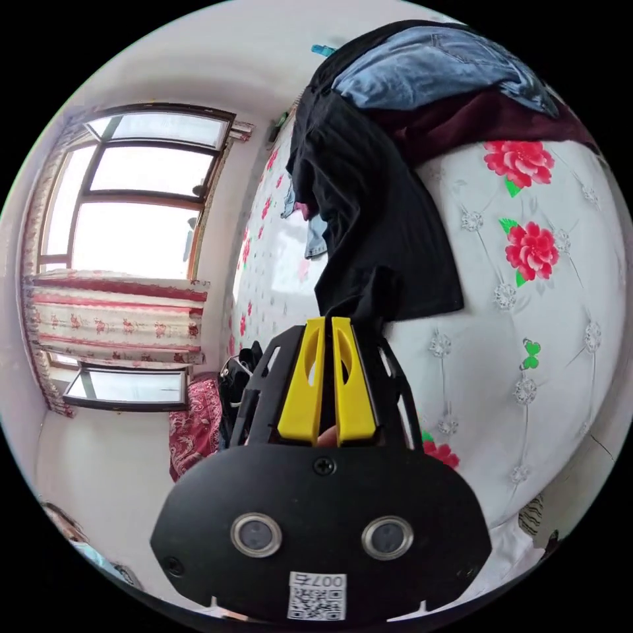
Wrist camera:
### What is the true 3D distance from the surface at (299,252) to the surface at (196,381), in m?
2.06 m

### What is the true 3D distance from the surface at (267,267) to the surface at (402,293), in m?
0.79 m

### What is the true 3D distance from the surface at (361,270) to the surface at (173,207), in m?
2.28 m

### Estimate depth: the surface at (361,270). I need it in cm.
41 cm

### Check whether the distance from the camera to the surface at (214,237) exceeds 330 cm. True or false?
false

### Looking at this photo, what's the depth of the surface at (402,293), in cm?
32 cm

